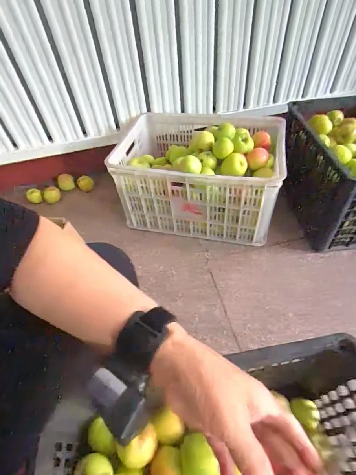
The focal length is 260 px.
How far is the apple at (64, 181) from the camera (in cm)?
114.2
